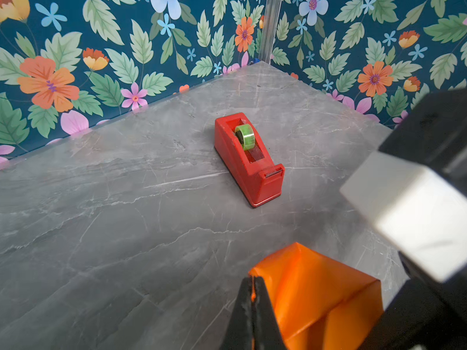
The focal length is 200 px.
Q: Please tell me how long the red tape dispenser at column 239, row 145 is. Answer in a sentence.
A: At its longest, the red tape dispenser at column 239, row 145 measures roughly 16.1 cm.
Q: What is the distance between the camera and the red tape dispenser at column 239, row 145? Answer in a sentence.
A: The red tape dispenser at column 239, row 145 has a depth from the camera of 31.9 cm.
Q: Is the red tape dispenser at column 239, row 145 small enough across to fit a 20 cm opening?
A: Yes
